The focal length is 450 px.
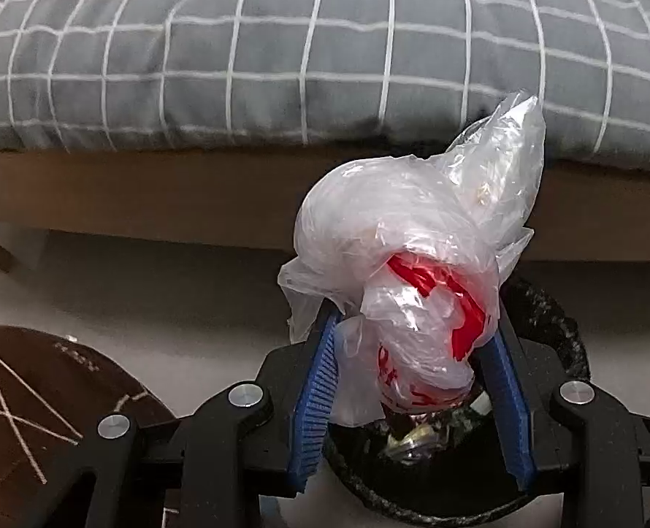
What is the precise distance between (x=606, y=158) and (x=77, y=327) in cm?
82.0

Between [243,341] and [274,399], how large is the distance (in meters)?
0.64

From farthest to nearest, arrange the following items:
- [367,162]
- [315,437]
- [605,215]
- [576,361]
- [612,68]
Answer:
[576,361] > [605,215] > [612,68] > [367,162] > [315,437]

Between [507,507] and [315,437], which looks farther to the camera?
[507,507]

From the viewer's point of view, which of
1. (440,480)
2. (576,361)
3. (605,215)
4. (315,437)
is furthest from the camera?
(440,480)

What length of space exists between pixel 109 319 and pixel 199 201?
45.4cm

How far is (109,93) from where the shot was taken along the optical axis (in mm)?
267

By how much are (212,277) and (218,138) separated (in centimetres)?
48.9

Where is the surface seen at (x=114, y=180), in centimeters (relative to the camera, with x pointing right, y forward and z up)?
(-19.9, 38.3, 7.0)

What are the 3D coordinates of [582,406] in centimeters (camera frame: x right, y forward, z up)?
(4.3, 6.6, -2.6)

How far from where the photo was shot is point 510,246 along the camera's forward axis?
0.368 ft

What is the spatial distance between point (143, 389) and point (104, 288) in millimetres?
590

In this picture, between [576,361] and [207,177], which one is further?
[576,361]

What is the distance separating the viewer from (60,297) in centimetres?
75.3

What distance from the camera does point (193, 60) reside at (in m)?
0.26

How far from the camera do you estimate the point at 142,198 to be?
407 mm

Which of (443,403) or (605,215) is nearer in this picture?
(443,403)

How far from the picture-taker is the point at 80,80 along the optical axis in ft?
0.86

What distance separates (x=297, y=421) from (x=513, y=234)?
2.92 inches

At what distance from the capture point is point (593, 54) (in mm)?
227

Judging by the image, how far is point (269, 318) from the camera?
28.02 inches

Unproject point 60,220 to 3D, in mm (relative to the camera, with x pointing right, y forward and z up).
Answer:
(-327, 480, 40)

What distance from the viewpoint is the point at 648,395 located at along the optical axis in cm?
60.3
